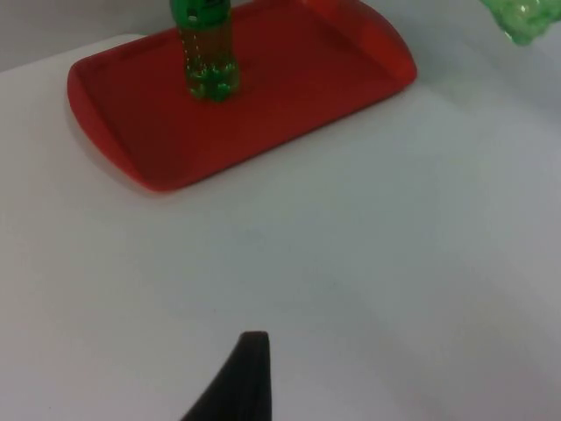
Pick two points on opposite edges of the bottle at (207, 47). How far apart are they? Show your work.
Physical size ≈ 5.0 cm
Opposite edges: (184, 51), (231, 45)
Size in pixels = sqrt((231 - 184)^2 + (51 - 45)^2) = 47 px
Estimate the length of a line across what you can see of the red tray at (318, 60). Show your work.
Physical size ≈ 37.8 cm
Opposite edges: (90, 139), (392, 27)
Size in pixels = sqrt((392 - 90)^2 + (139 - 27)^2) = 322 px
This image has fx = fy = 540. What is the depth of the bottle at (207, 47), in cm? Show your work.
Distance from the camera = focal length * physical size / size in pixels = 540 * 5.0 / 47 = 57.4 cm
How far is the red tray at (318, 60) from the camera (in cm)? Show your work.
Distance from the camera = focal length * physical size / size in pixels = 540 * 37.8 / 322 = 63.4 cm
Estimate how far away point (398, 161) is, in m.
0.553
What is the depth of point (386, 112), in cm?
60.3
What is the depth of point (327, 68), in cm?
65.1
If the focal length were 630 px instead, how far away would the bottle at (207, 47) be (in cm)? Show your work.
Distance from the camera = focal length * physical size / size in pixels = 630 * 5.0 / 47 = 67.0 cm
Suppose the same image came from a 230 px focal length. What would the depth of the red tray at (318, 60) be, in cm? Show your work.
Distance from the camera = focal length * physical size / size in pixels = 230 * 37.8 / 322 = 27.0 cm
